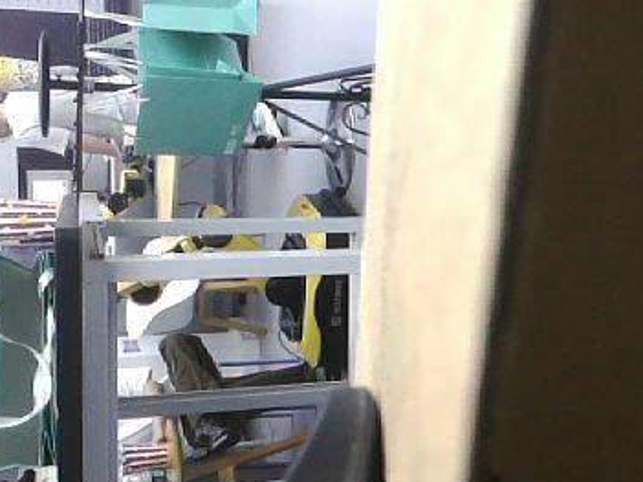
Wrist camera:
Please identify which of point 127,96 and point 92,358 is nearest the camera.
point 92,358
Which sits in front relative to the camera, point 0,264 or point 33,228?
point 0,264
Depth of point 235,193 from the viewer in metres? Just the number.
5.42
